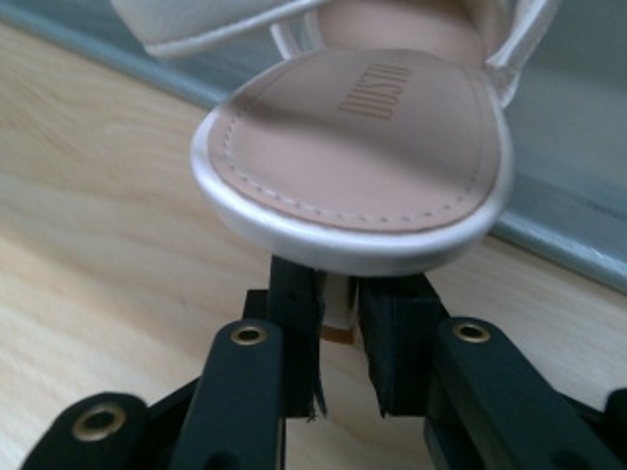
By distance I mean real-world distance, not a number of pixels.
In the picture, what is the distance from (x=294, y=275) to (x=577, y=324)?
0.099m

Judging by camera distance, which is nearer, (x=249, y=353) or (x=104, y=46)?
(x=249, y=353)

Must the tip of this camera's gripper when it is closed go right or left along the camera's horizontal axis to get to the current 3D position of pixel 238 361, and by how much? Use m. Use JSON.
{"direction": "left", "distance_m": 0.017}

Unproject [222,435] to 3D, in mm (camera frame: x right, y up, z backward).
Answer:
(-11, -24, -50)

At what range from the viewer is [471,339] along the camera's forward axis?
0.230 feet

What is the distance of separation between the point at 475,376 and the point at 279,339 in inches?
1.18

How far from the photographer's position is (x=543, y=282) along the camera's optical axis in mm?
139

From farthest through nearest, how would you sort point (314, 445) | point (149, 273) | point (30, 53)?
1. point (30, 53)
2. point (149, 273)
3. point (314, 445)

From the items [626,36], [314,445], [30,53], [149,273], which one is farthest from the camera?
[30,53]

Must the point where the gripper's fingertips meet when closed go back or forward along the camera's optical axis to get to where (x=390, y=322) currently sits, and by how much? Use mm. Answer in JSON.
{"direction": "back", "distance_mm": 38}

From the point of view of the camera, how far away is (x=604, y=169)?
156mm

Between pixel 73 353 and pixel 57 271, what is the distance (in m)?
0.033

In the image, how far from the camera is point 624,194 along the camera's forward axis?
0.150 metres

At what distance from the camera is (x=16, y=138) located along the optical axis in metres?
0.183

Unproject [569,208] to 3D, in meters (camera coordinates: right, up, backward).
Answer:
(0.088, 0.009, -0.148)

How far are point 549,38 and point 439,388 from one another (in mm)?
183

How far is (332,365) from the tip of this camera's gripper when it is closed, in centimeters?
3.6

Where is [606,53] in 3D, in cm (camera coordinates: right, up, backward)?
(12.5, 7.7, -18.4)

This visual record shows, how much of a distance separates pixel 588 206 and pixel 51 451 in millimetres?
164

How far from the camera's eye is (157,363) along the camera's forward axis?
0.132m

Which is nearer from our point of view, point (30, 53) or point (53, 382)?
point (53, 382)

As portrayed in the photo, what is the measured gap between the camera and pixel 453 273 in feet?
0.465

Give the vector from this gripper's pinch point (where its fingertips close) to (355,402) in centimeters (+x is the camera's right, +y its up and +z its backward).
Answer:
(0.7, -4.2, -1.2)

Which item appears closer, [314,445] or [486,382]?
[486,382]

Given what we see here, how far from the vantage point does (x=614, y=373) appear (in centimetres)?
12.5

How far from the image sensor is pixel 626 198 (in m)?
0.150

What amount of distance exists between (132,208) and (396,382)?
0.125 m
